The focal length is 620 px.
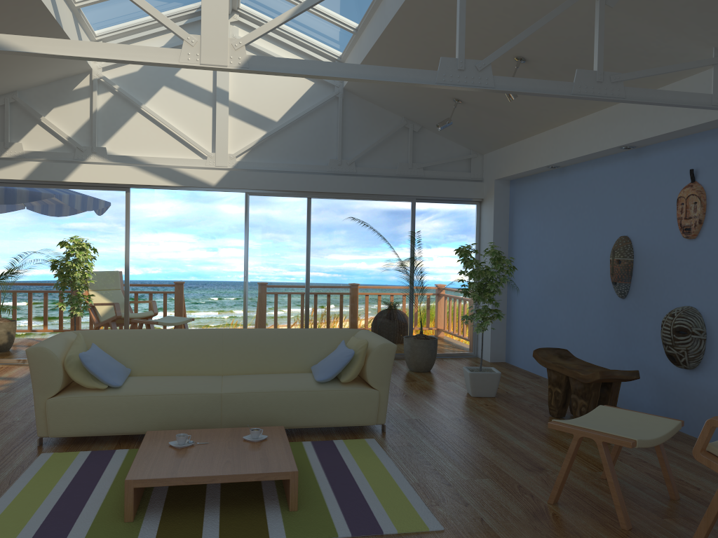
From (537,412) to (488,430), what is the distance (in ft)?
2.46

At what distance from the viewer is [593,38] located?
14.2ft

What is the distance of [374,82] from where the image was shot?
3.46 meters

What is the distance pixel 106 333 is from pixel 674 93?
4.26 meters

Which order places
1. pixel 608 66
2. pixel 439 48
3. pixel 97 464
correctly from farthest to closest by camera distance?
pixel 439 48 → pixel 608 66 → pixel 97 464

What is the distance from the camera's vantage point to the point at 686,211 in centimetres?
453

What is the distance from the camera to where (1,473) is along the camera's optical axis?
3.49m

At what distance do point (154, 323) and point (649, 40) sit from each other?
5837 millimetres

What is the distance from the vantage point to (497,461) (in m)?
3.86

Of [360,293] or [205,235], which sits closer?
[360,293]

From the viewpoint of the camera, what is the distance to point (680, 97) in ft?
12.6

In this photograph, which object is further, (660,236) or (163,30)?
(163,30)

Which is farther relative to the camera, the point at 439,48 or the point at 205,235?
the point at 205,235

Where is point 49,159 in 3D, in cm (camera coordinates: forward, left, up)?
(673, 335, 119)

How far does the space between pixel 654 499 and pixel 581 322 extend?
9.13ft

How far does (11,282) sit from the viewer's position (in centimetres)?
678

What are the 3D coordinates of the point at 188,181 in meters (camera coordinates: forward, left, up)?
(7.02, 1.93, 0.99)

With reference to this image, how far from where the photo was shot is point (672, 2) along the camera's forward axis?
363cm

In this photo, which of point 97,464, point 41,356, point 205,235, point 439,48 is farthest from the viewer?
point 205,235

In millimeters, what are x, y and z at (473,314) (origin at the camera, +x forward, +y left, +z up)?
(5789, -1067, -421)

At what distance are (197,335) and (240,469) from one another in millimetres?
1987

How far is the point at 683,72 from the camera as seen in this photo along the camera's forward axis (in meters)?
4.29

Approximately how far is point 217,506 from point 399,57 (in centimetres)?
441
